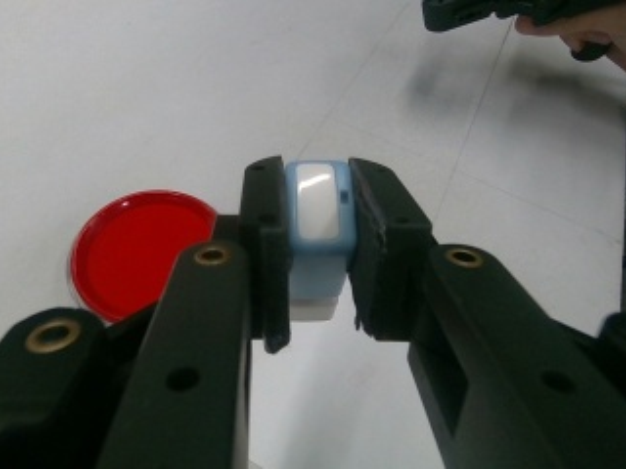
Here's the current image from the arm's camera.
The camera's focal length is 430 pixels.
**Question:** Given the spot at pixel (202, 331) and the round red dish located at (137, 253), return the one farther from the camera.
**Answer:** the round red dish located at (137, 253)

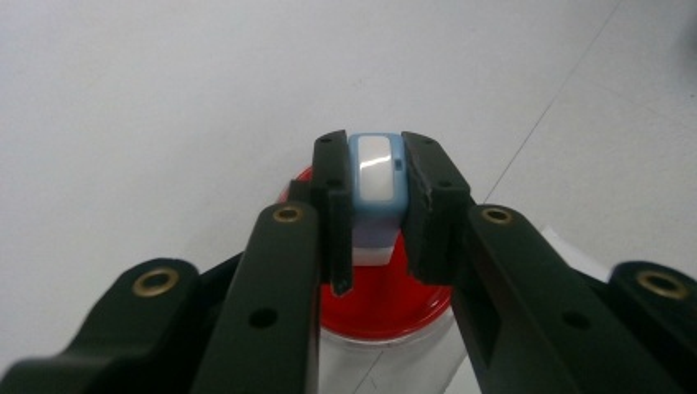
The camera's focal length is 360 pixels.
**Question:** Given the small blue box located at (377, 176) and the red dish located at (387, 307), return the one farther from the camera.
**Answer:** the red dish

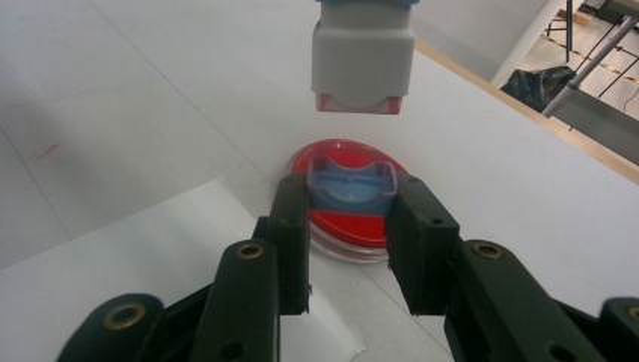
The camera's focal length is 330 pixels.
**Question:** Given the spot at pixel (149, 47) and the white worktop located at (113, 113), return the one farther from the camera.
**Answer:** the spot at pixel (149, 47)

